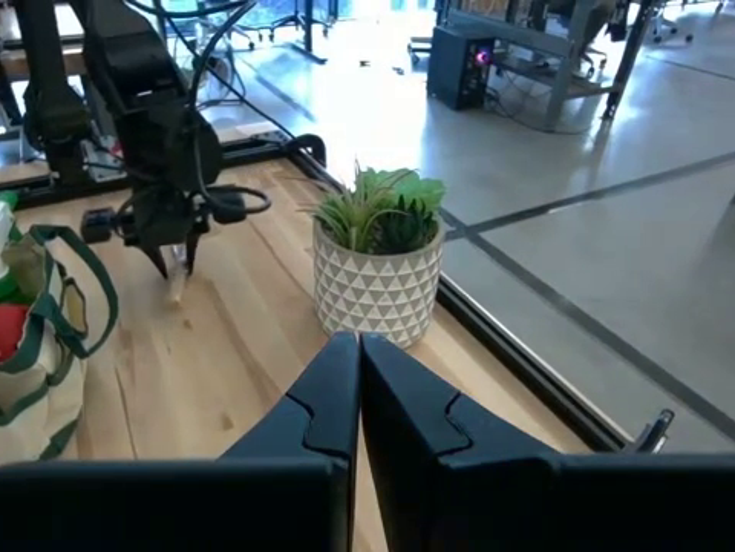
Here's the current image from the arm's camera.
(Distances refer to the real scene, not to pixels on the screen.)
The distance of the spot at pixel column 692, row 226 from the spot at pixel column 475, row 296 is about 4.2 ft.
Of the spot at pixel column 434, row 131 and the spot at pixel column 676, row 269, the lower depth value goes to the spot at pixel column 676, row 269.
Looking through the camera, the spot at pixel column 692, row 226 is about 8.2 ft away.
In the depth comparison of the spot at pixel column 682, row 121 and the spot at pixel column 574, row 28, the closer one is the spot at pixel column 574, row 28.
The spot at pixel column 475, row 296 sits 6.5 ft from the camera.
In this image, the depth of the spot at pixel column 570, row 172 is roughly 9.5 ft.
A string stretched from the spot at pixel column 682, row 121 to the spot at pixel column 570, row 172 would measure 4.4 ft.
